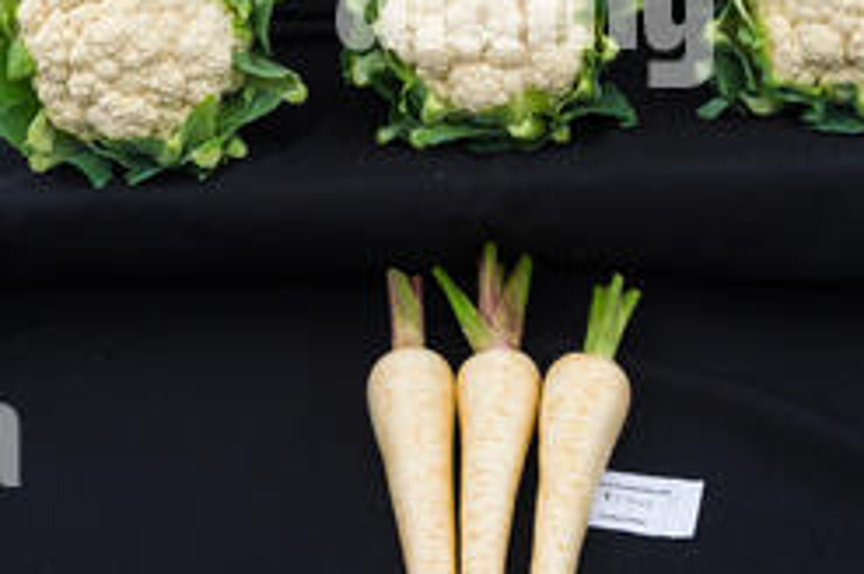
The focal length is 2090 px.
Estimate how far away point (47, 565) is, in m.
1.602
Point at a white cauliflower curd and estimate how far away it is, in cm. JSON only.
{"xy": [127, 40], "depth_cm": 172.8}
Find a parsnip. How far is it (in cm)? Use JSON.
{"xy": [491, 491], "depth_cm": 161.9}
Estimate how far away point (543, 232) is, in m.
1.773
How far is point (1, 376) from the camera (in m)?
1.769
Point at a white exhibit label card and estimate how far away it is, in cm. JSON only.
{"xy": [648, 505], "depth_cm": 162.8}
